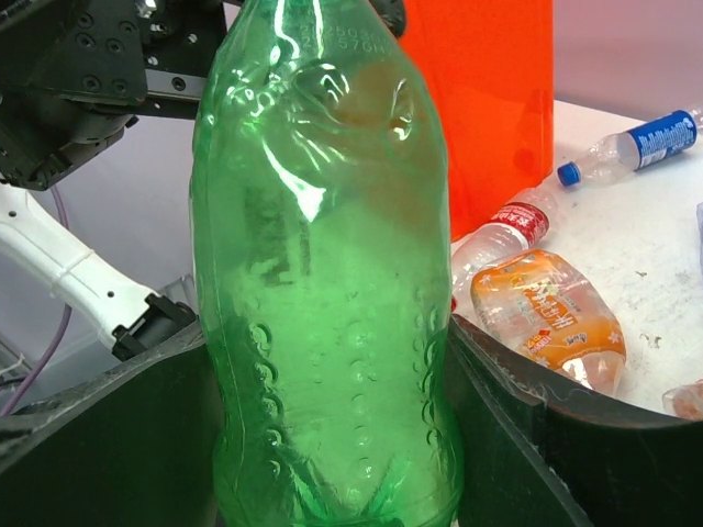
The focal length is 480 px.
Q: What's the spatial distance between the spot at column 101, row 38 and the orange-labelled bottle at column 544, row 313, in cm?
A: About 40.8 cm apart.
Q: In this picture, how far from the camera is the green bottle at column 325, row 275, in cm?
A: Looks like 9.3 cm.
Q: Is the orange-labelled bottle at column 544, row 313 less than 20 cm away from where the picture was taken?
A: no
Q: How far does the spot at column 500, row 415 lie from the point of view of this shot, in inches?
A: It's roughly 3.7 in from the lens.
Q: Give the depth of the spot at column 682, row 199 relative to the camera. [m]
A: Estimated at 0.594 m.
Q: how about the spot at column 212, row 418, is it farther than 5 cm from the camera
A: yes
